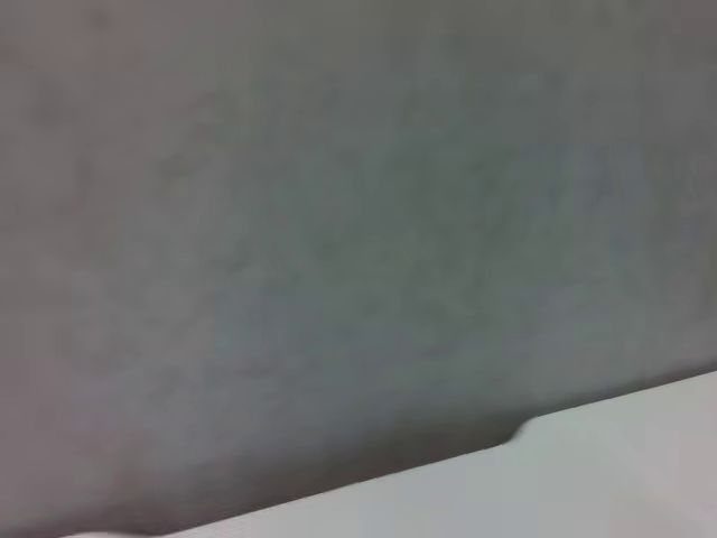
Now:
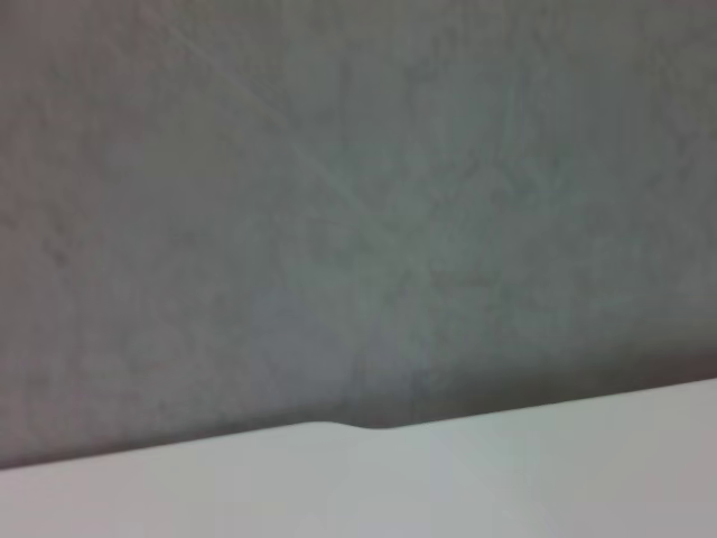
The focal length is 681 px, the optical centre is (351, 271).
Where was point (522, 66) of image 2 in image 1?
[289, 158]
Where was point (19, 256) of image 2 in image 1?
out of view
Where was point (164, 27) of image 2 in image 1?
out of view
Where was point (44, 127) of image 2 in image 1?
out of view
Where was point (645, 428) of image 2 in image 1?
[419, 511]
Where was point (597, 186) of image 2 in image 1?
[372, 271]
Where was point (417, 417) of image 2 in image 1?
[196, 514]
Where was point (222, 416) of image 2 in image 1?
out of view
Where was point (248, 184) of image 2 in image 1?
out of view
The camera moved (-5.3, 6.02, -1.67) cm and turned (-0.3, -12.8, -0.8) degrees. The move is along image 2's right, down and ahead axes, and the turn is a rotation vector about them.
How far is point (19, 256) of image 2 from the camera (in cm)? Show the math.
Same point in image 1: out of view, so can't triangulate
Estimated depth ≈ 42.9 cm
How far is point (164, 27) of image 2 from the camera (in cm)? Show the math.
Same point in image 1: out of view, so can't triangulate
Estimated depth ≈ 40.1 cm
